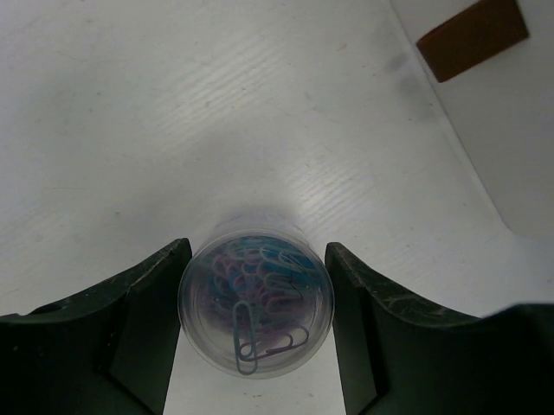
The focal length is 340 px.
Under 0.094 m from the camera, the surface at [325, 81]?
No

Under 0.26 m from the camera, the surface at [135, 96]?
Yes

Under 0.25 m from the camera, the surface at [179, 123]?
Yes

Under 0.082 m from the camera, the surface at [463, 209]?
No

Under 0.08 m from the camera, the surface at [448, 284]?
No

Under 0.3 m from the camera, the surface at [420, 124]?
Yes

